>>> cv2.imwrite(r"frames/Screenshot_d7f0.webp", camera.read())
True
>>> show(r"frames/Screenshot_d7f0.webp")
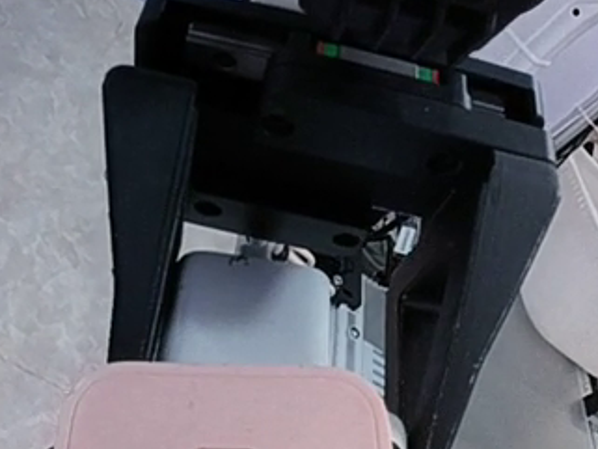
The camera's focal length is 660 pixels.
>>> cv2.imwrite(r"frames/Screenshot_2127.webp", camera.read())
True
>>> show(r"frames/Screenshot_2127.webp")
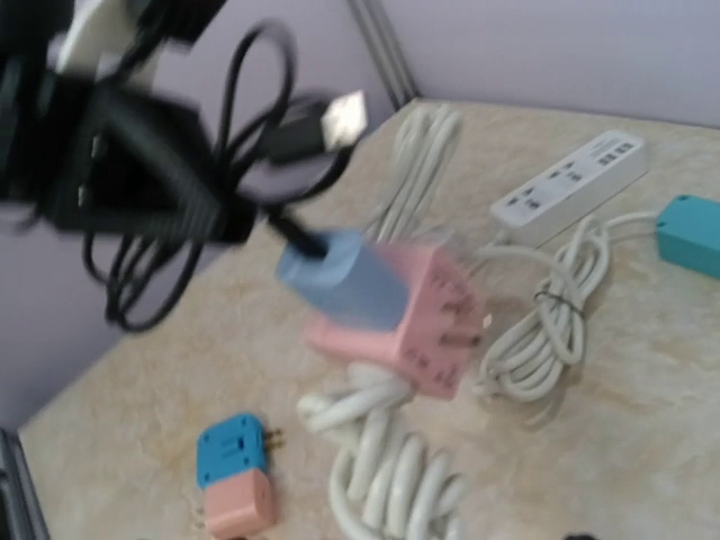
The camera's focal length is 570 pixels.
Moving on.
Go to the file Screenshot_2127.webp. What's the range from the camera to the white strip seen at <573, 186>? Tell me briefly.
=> About 487 millimetres from the camera.
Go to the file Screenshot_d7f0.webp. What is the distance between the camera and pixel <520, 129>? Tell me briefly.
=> Close to 153 millimetres.
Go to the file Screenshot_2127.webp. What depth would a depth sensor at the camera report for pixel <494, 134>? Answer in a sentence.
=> I'd estimate 666 millimetres.
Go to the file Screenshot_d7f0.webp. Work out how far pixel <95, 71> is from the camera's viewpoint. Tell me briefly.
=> 519 millimetres, roughly.
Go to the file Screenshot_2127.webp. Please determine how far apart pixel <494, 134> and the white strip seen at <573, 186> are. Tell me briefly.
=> Roughly 201 millimetres.
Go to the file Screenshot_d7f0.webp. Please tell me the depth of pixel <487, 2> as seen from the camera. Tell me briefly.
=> Roughly 117 millimetres.
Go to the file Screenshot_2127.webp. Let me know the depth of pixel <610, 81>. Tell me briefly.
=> Roughly 576 millimetres from the viewpoint.
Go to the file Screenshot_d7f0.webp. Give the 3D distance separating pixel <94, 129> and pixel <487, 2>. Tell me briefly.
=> Roughly 412 millimetres in a straight line.
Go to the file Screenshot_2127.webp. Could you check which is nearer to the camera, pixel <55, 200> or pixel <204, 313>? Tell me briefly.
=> Pixel <55, 200>, it seems.
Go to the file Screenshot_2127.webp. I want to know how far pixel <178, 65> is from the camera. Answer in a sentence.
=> It's 660 millimetres away.
